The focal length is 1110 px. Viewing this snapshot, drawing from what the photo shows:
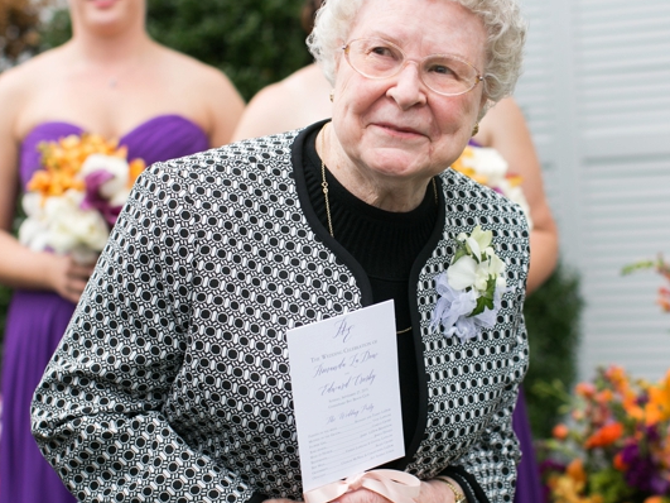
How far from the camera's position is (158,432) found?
1.74 meters

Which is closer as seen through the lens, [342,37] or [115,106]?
[342,37]

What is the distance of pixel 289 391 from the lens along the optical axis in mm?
1735

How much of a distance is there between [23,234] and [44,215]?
0.15 meters

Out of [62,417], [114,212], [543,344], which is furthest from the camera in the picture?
[543,344]

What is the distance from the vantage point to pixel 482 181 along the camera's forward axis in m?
2.77

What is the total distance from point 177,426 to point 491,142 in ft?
5.41

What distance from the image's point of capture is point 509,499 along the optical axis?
200 centimetres

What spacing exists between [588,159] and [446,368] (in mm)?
3384

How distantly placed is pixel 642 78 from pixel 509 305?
10.8 ft

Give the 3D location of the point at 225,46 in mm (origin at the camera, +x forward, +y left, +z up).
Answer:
(5007, 493, 922)

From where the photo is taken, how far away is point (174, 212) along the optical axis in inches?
69.8

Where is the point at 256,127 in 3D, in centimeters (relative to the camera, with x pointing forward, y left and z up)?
(306, 22, 34)

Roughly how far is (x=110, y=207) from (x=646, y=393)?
5.82 ft

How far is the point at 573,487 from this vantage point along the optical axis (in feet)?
11.2

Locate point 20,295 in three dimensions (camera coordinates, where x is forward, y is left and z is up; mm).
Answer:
(3242, 911, -127)

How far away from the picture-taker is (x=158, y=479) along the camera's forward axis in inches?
66.8

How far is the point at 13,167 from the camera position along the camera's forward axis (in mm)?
3352

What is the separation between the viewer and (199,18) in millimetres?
5011

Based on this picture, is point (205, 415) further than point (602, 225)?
No

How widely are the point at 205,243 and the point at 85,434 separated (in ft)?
1.14

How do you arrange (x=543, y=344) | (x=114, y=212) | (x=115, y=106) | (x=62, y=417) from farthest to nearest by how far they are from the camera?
(x=543, y=344)
(x=115, y=106)
(x=114, y=212)
(x=62, y=417)
